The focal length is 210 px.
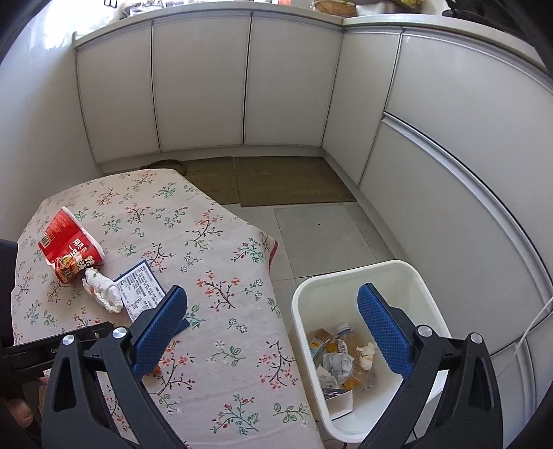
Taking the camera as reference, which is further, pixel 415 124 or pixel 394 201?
pixel 394 201

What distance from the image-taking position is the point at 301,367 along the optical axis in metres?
0.205

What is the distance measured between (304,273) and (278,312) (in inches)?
14.12

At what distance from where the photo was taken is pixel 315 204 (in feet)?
2.685

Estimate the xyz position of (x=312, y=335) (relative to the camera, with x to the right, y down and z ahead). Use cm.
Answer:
(8.7, 23.1, 41.4)

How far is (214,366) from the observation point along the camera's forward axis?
183 millimetres

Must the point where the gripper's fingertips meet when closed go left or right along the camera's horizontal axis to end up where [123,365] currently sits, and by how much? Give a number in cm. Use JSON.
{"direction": "left", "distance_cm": 4.8}

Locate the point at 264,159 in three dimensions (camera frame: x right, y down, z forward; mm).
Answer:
(-43, -353, 1034)

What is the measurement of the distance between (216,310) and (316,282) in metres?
0.131

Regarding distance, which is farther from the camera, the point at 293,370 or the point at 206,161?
the point at 206,161

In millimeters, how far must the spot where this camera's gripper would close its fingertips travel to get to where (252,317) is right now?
121

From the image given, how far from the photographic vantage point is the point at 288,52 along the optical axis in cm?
65.8

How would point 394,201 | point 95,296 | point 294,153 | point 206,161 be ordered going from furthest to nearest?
point 294,153, point 206,161, point 394,201, point 95,296

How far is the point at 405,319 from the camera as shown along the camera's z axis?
71mm

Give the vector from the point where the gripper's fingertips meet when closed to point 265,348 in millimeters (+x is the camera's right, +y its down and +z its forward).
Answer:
(-8, 92, 73)

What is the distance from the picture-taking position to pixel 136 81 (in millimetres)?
587

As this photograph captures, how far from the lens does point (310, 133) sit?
97.6 centimetres

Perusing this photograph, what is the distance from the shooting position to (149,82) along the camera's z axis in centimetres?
61.2

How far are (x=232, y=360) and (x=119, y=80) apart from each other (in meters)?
1.042

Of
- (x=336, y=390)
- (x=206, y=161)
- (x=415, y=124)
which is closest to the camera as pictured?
(x=336, y=390)

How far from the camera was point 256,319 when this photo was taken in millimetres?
226

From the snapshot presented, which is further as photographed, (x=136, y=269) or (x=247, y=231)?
(x=247, y=231)

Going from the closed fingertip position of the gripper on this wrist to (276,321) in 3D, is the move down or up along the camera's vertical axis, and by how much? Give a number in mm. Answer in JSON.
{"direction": "down", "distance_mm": 71}

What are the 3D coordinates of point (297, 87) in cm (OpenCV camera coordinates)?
(10.9, -62.5, 78.9)

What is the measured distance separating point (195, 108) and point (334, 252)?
0.803 m

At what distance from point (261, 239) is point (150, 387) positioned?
270mm

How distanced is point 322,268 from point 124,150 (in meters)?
1.016
